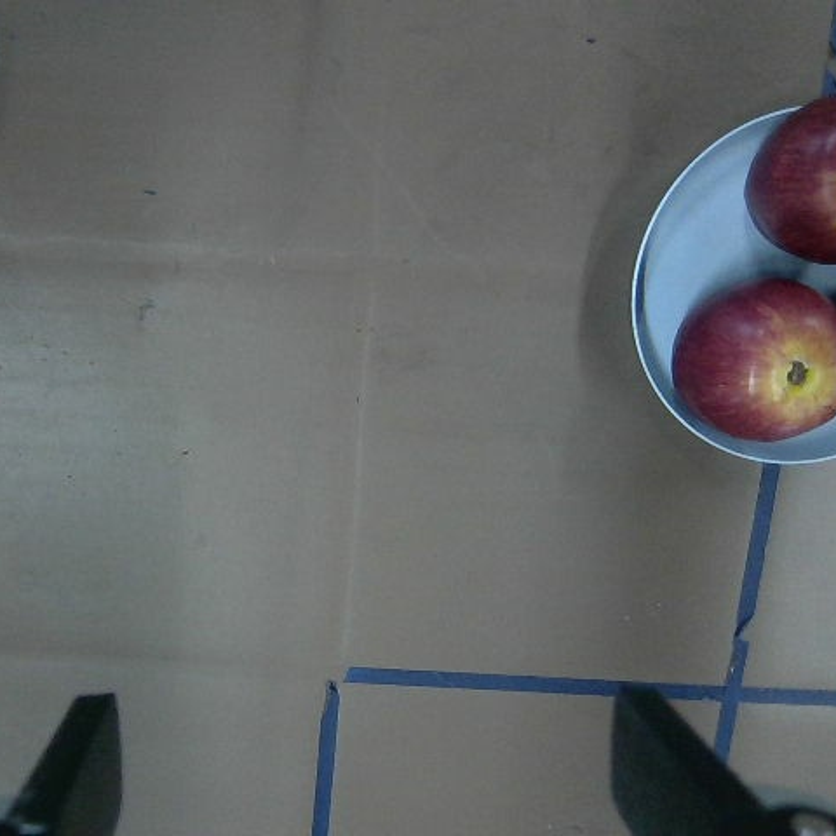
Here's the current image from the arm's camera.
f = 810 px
Operator: Check the distance from my fingertips to the apple at (763,352).
A) 308 mm
B) 164 mm
Robot: A)
